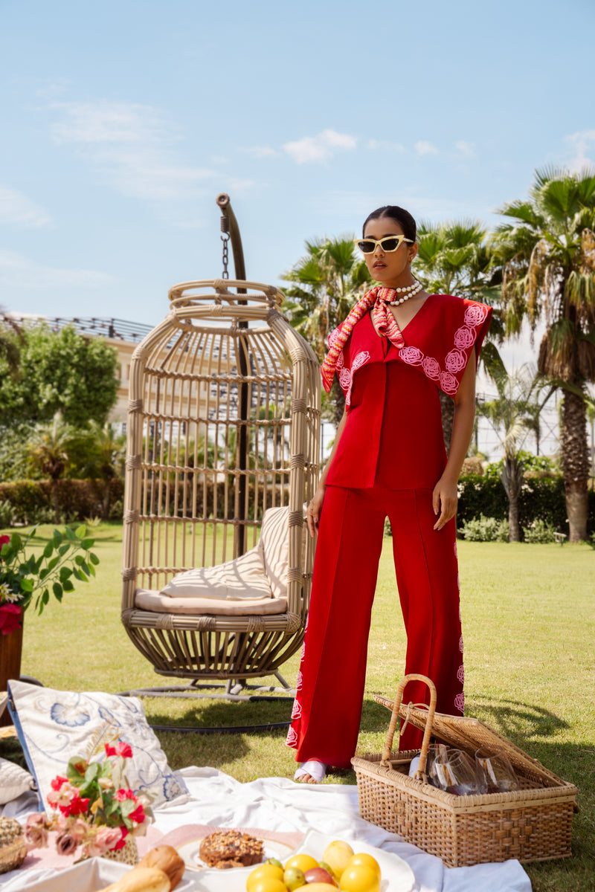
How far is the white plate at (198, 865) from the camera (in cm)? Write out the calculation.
Edge pixels: (182, 859), (287, 845)
True size ≈ 28.1 cm
Size in the image = √((287 − 182)² + (859 − 845)²) = 106 px
Focal length ≈ 730 px
Distance = focal length × true size ÷ size in the image = 730 × 28.1 ÷ 106 = 193.5 cm
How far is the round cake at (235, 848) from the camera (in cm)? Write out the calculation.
Edge pixels: (198, 852), (262, 845)
True size ≈ 16.2 cm
Size in the image = √((262 − 198)² + (852 − 845)²) = 64 px
Distance = focal length × true size ÷ size in the image = 730 × 16.2 ÷ 64 = 184.8 cm
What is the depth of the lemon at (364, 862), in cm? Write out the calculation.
Edge pixels: (348, 862), (380, 873)
True size ≈ 8.1 cm
Size in the image = √((380 − 348)² + (873 − 862)²) = 34 px
Distance = focal length × true size ÷ size in the image = 730 × 8.1 ÷ 34 = 173.9 cm
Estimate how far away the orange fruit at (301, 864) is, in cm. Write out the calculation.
Edge pixels: (286, 860), (317, 866)
True size ≈ 7.2 cm
Size in the image = √((317 − 286)² + (866 − 860)²) = 32 px
Distance = focal length × true size ÷ size in the image = 730 × 7.2 ÷ 32 = 164.2 cm
